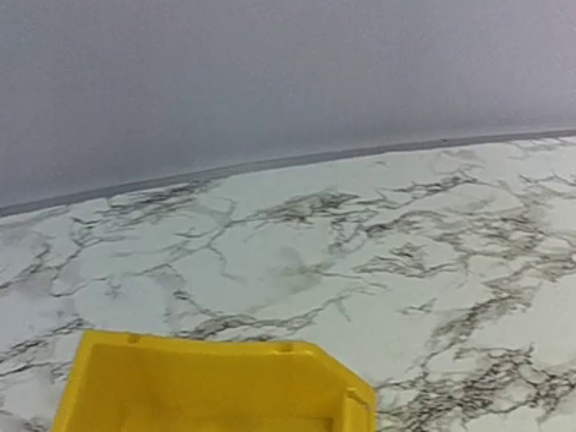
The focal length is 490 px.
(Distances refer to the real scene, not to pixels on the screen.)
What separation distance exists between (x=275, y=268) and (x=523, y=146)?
0.375m

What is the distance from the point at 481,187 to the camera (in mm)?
502

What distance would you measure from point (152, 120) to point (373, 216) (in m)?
0.241

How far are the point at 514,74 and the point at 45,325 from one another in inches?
22.89

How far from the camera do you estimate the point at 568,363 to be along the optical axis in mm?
332

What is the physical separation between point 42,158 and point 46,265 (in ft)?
0.406

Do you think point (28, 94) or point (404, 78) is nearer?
point (28, 94)

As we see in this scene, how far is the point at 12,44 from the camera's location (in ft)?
1.260

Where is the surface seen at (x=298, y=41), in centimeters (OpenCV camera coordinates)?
(0.8, -17.3, 46.3)

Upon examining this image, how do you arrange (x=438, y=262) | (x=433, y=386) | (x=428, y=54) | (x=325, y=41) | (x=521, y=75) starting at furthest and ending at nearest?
(x=521, y=75) > (x=428, y=54) > (x=325, y=41) > (x=438, y=262) > (x=433, y=386)

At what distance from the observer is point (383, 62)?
0.501 meters

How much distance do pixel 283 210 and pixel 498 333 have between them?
22.8 cm

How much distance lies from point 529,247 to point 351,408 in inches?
10.57

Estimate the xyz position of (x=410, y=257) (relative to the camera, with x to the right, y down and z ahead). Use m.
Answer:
(0.109, 0.037, 0.423)

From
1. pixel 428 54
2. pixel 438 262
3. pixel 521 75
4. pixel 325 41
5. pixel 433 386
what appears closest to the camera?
pixel 433 386

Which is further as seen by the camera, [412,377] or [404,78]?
[404,78]

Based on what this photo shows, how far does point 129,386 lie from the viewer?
289 mm

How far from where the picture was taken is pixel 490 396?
1.037 ft

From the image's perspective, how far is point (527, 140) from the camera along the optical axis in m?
0.582

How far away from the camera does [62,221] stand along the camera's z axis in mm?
459

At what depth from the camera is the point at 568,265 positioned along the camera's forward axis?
0.414m

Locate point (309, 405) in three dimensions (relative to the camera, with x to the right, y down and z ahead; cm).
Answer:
(1.2, 11.9, 29.2)

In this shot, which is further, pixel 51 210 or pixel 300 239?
pixel 51 210
